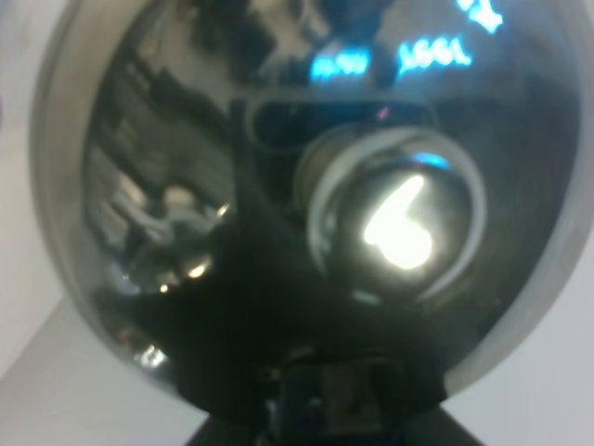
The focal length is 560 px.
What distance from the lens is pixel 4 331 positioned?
360mm

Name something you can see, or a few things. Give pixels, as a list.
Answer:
- teapot [277,185]
